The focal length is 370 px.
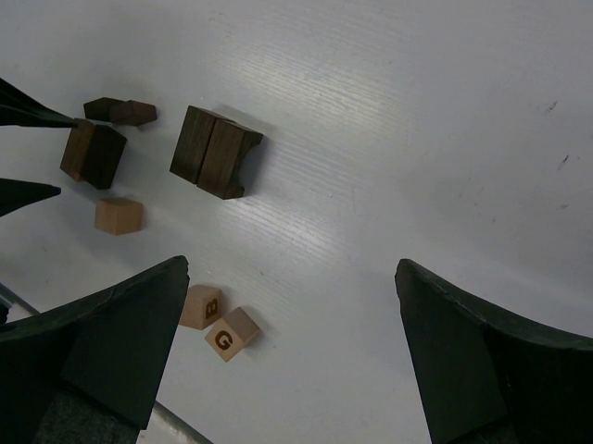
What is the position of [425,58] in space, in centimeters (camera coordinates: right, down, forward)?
(8.6, -11.4, 25.5)

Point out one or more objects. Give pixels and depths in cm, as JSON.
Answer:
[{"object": "big dark block", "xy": [214, 151], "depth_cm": 29.3}]

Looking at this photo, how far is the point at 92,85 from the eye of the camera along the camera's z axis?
1.218 feet

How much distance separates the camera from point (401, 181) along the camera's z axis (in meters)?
0.272

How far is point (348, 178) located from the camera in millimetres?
286

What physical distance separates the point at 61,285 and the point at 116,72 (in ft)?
0.841

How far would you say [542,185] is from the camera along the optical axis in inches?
9.42

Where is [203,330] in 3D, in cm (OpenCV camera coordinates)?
(-9.9, 10.9, 35.9)

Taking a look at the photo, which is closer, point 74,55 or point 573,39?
point 573,39

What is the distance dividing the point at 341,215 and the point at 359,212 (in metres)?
0.015

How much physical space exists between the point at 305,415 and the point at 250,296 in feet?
0.390

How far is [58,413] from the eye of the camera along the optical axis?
73 mm

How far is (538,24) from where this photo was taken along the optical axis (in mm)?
229

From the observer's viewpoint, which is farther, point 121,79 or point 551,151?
point 121,79

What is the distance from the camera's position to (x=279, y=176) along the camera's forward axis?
30.8 centimetres

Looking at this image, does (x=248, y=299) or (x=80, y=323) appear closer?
(x=80, y=323)

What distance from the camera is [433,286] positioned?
108 mm

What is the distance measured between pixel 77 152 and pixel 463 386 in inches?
16.02
